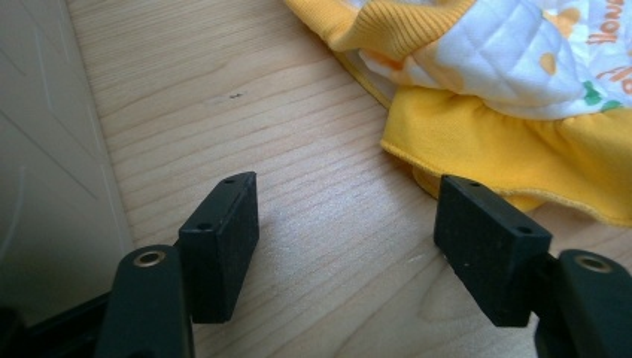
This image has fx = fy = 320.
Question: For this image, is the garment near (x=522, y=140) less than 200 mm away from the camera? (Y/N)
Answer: Y.

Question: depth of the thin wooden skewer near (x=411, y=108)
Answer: No thin wooden skewer in view.

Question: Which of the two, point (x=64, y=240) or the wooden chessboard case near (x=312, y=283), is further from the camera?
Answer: Wooden chessboard case not visible.

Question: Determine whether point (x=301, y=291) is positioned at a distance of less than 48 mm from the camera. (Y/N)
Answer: N.

